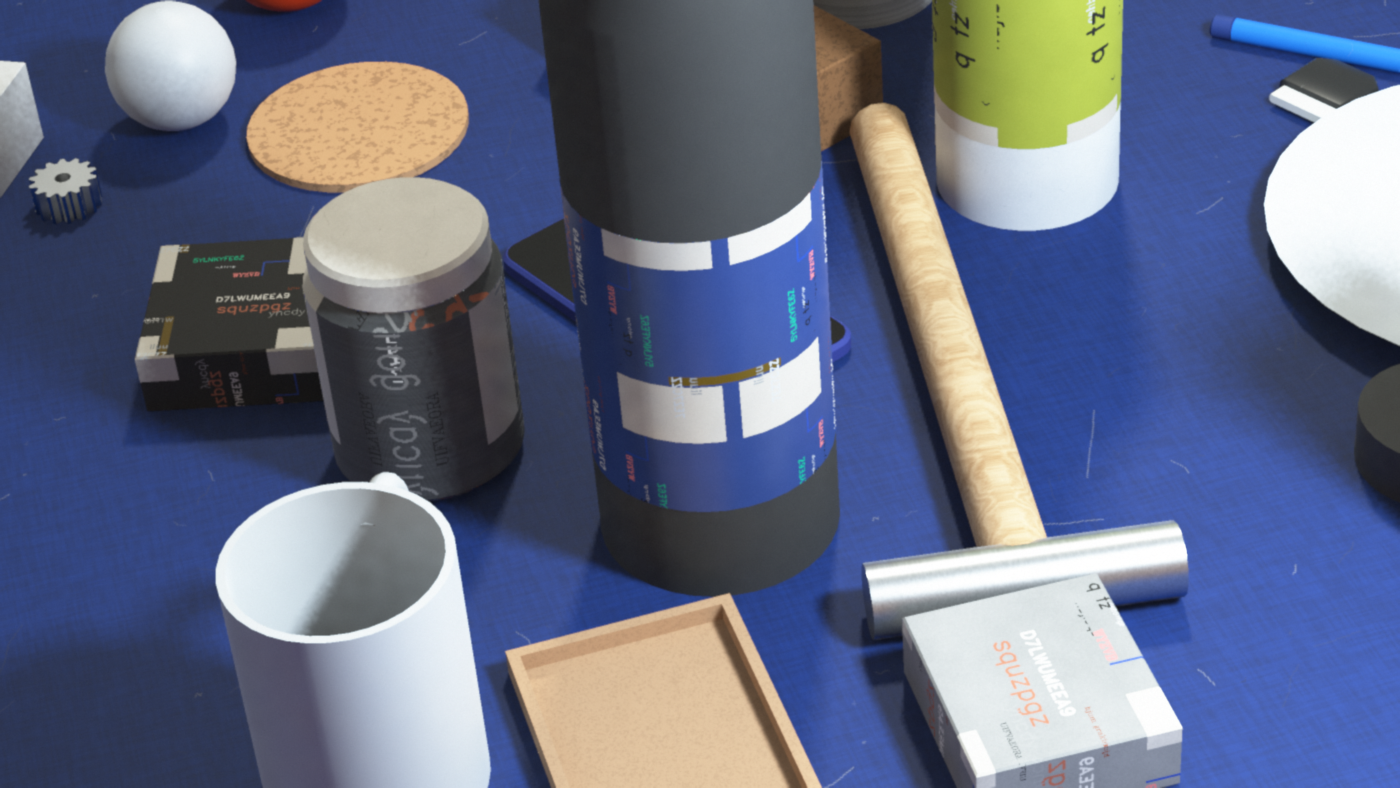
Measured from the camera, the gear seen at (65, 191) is 126.8 cm away.
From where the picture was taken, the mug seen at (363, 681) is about 92.5 cm away.
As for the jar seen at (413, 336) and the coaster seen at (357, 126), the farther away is the coaster.
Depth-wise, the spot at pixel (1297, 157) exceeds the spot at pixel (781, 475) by 18.9 cm.
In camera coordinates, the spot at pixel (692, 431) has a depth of 101.5 cm.
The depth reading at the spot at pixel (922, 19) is 135.6 cm.
